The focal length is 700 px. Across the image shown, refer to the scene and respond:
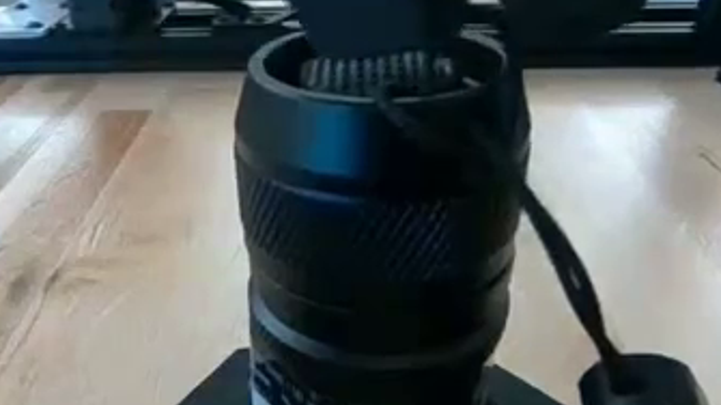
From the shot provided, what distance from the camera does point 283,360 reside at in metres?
0.07

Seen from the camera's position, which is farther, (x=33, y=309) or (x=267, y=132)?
(x=33, y=309)

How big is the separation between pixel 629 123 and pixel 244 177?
0.35 metres

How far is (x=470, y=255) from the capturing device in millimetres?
69

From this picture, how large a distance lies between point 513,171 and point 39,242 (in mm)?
242

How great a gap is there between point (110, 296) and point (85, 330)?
0.02m

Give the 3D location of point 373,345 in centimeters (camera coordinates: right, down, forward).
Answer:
(0.1, 1.4, 7.0)

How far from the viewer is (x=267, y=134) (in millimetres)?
66

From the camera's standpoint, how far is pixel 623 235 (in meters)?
0.28

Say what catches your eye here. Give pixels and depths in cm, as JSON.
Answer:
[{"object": "black flashlight", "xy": [379, 302], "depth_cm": 6.8}]

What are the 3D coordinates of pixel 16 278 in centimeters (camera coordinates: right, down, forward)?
(-12.6, 2.8, 24.2)

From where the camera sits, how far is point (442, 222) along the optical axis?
0.07 metres

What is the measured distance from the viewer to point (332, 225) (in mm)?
65

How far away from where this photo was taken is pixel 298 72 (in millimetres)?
73

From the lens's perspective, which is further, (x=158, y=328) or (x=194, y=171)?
(x=194, y=171)

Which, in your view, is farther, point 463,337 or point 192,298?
point 192,298

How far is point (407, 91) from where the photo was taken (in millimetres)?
65
